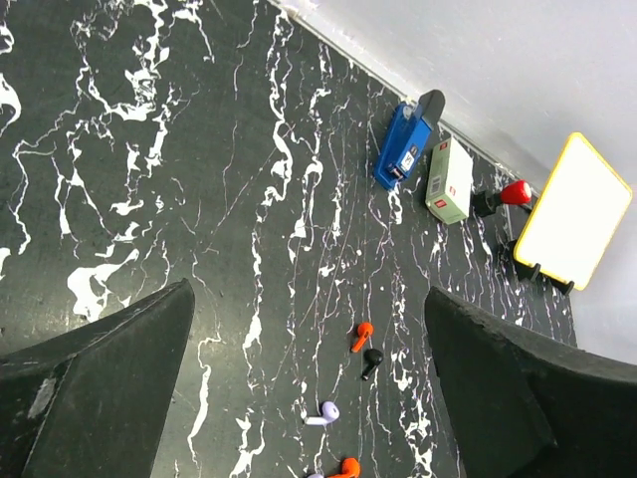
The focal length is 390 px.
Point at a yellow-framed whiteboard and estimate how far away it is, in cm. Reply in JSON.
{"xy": [572, 211], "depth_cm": 64.2}
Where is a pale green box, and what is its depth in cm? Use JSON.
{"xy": [448, 181], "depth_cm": 50.4}
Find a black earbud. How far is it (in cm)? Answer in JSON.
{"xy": [370, 361], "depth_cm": 39.0}
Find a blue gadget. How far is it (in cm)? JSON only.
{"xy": [403, 146], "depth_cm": 46.2}
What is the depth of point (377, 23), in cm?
48.4
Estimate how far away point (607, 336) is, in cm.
74.4
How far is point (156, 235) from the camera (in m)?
0.29
